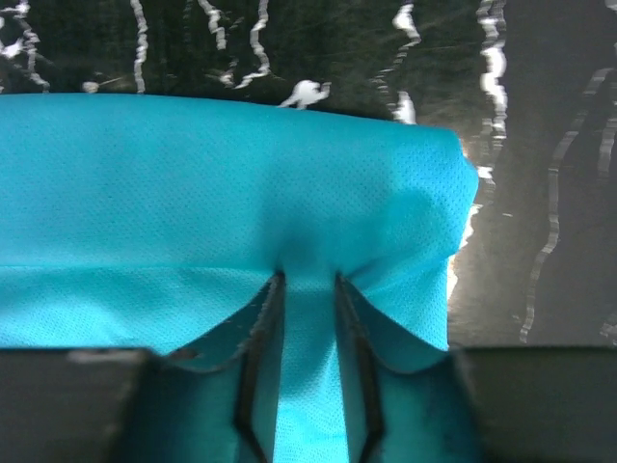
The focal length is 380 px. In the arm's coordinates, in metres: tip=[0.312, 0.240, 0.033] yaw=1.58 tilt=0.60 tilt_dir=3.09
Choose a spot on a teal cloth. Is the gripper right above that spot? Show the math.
Teal cloth: at (152, 209)
Where the gripper would land: (307, 284)
Gap right in the image ~ -0.055 m
Gap up in the image ~ 0.033 m
Image right, in the arm's axes = (cos(yaw), sin(yaw)) = (cos(1.58), sin(1.58)) = (-0.009, 1.000)
Image up, in the arm's axes = (-sin(yaw), cos(yaw)) = (-1.000, -0.009)
Move = gap right * image right + gap up * image up = -0.055 * (-0.009, 1.000) + 0.033 * (-1.000, -0.009) = (-0.033, -0.055) m
New position = tip + move = (0.312, 0.240) + (-0.033, -0.055) = (0.279, 0.185) m
Length of the move = sqrt((-0.033)**2 + (-0.055)**2) = 0.064 m
Lined up (within 0.02 m)? 0.064 >= 0.02, so no
